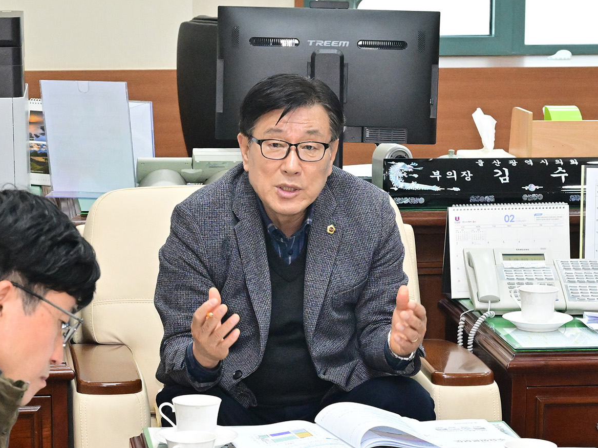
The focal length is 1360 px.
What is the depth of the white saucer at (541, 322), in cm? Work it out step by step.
Edges: (504, 318), (572, 317)
Physical span: about 15.5 cm
Apparent span = sqrt((572 - 504)^2 + (318 - 317)^2) = 68 px
Distance from the camera = focal length * physical span / apparent span = 1360 * 15.5 / 68 = 310.0 cm
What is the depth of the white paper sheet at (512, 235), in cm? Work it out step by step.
Edges: (447, 249), (571, 249)
Physical span: about 31.4 cm
Apparent span = 571 - 447 = 124 px
Distance from the camera = focal length * physical span / apparent span = 1360 * 31.4 / 124 = 344.4 cm
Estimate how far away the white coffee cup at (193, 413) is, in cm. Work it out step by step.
Edges: (158, 410), (218, 413)
Physical span: about 10.1 cm
Apparent span = sqrt((218 - 158)^2 + (413 - 410)^2) = 60 px
Distance from the camera = focal length * physical span / apparent span = 1360 * 10.1 / 60 = 228.9 cm
